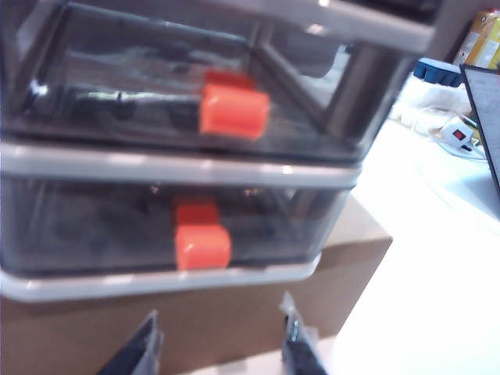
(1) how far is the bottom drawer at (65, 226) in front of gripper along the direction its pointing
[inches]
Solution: Roughly 1.2 inches
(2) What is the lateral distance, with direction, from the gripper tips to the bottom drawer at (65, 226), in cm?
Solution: Left: 5.4 centimetres
